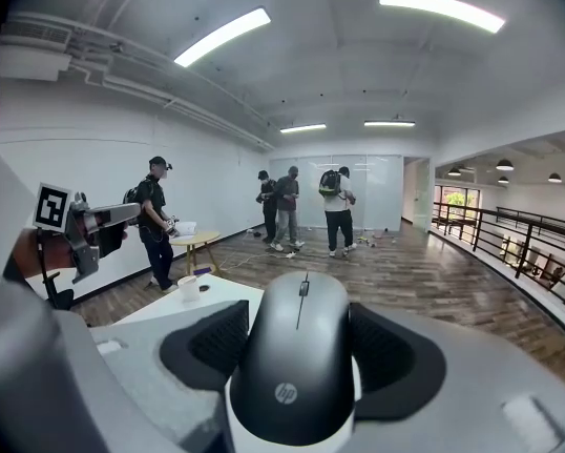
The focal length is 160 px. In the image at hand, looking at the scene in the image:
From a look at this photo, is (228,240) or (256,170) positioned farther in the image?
(256,170)

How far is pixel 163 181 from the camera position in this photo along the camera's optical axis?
2.273m

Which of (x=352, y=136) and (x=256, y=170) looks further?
(x=256, y=170)

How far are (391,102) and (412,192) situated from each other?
2954mm

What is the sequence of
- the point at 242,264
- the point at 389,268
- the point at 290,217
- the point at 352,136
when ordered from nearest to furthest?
the point at 389,268, the point at 242,264, the point at 290,217, the point at 352,136

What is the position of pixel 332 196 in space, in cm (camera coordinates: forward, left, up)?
(231.5, -75.7, 46.9)

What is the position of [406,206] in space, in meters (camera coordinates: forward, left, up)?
(4.506, -4.279, 0.715)

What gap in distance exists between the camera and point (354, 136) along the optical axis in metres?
3.671

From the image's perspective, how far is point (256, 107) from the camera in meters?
3.520

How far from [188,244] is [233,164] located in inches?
115.03

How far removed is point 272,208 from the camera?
127.60 inches

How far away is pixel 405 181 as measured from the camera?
14.676ft

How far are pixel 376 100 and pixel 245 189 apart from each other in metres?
3.865

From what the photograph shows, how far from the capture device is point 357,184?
3.907 meters

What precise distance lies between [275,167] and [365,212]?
2984 mm

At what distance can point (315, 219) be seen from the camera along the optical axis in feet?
14.984

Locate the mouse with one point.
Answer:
[299,367]

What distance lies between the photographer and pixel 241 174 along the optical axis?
4011 millimetres
